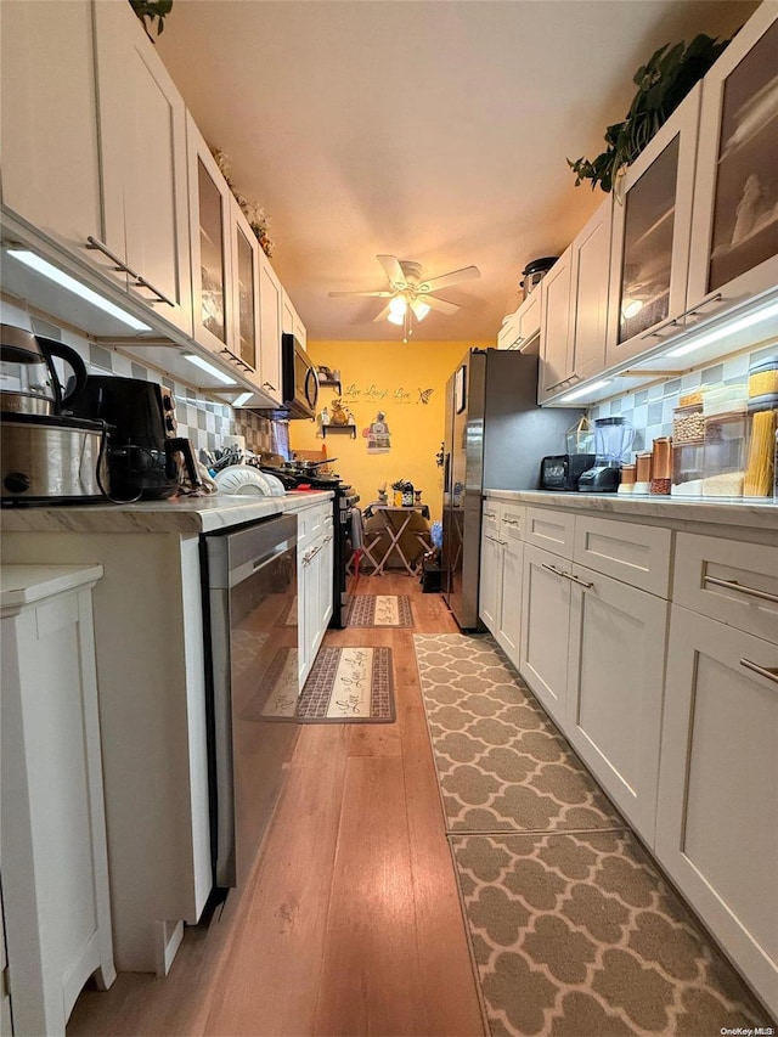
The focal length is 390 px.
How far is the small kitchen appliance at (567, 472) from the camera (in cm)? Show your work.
Edge pixels: (540, 464), (594, 464)
Actual size ≈ 30.0 cm
Apparent size = 594 - 540 = 54 px
Depth = focal length × actual size / apparent size = 390 × 30.0 / 54 = 216.7 cm
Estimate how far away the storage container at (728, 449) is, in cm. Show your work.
Edge pixels: (730, 412), (725, 498)
Actual size ≈ 27.6 cm
Apparent size = √((730 - 725)² + (498 - 412)²) = 86 px
Depth = focal length × actual size / apparent size = 390 × 27.6 / 86 = 125.2 cm
